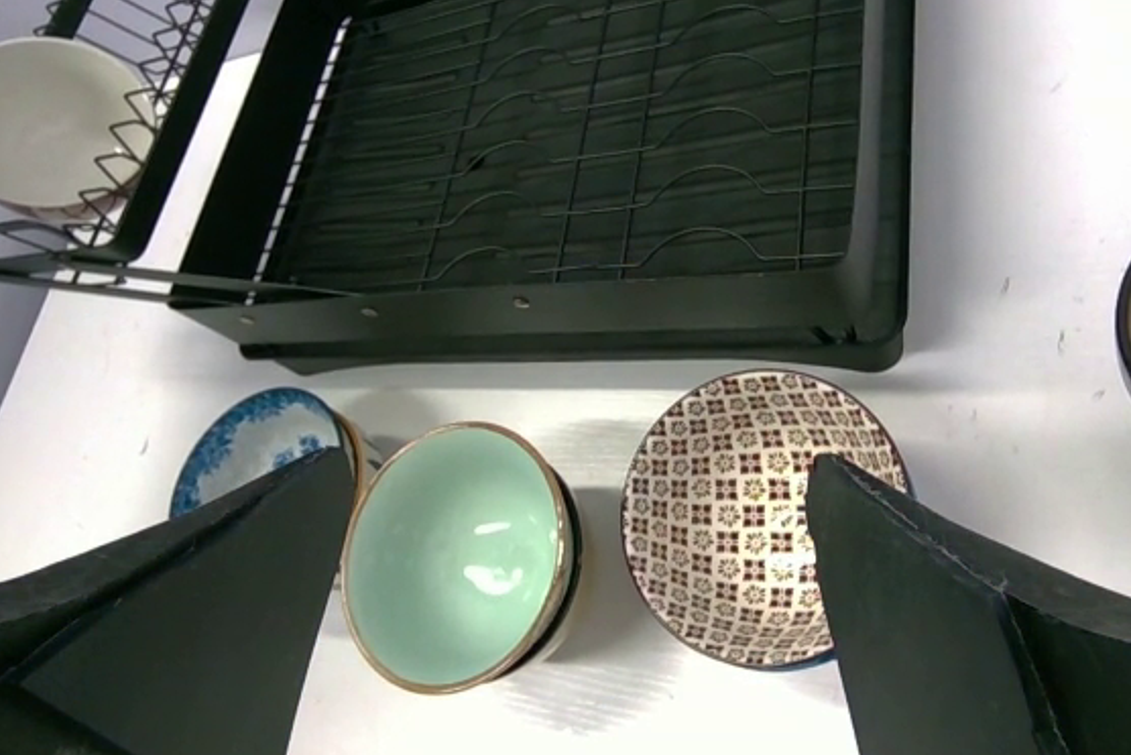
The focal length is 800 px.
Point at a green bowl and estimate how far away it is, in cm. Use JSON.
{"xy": [454, 558], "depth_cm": 39.9}
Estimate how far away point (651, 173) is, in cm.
46.5
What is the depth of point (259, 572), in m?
0.112
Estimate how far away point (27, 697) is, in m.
0.068
